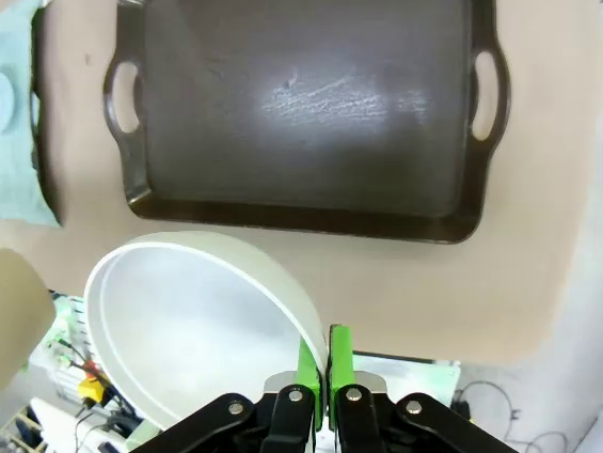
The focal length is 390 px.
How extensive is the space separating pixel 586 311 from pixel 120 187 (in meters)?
1.619

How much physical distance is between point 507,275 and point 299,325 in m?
0.345

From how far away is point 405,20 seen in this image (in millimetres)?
321

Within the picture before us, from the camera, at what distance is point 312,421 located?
9.5 cm

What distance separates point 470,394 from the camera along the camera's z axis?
58.46 inches

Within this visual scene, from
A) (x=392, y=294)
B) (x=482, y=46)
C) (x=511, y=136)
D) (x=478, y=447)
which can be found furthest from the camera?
(x=392, y=294)

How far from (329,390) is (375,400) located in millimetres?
22

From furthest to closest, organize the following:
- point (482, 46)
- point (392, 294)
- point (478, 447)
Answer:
point (392, 294) > point (482, 46) > point (478, 447)

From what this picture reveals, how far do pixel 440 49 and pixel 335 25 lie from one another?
0.334 feet

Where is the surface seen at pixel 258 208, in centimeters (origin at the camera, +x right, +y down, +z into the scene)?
(-4.6, -1.9, 41.6)

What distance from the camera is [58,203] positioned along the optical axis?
50.3cm

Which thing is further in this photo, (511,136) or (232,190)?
(232,190)

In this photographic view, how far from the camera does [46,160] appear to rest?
48.4 centimetres

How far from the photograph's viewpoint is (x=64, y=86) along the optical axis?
0.435 meters

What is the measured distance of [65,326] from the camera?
0.785 meters

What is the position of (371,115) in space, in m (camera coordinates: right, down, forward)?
(0.067, -0.107, 0.359)

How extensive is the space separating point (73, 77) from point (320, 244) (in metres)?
0.392

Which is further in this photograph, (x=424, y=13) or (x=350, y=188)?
(x=350, y=188)

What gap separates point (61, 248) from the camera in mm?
532

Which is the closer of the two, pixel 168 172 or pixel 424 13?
pixel 424 13

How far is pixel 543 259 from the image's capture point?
364 mm

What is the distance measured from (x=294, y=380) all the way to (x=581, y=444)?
2269 mm

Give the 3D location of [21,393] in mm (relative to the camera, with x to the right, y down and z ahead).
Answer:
(-2451, 1404, 2515)
